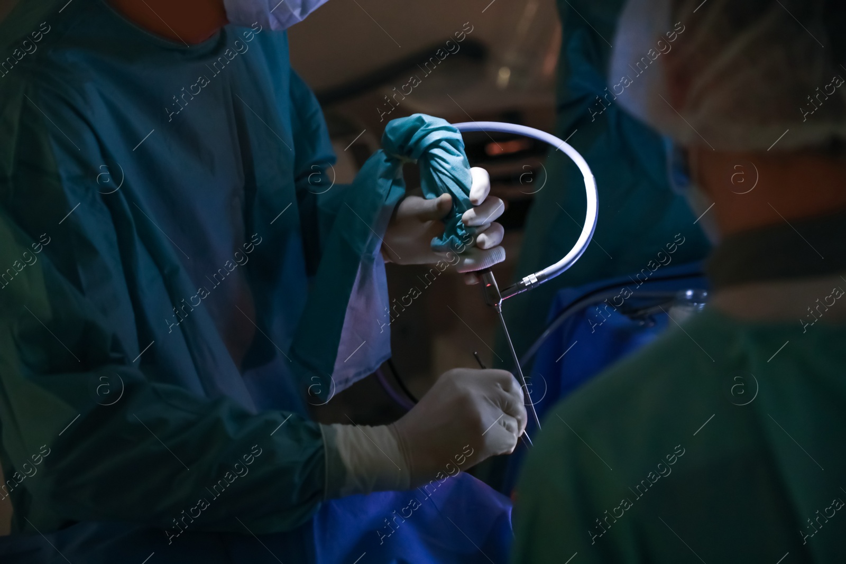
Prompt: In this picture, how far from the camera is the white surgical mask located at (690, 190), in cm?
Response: about 70.2 cm

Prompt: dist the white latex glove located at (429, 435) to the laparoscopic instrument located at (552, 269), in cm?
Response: about 19.0 cm

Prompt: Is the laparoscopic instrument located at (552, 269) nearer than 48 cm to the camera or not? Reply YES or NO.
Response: NO

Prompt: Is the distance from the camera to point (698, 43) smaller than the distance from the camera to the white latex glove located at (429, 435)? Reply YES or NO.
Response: YES

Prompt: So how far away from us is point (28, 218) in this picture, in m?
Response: about 0.663 m

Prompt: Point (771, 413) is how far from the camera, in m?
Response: about 0.539 m

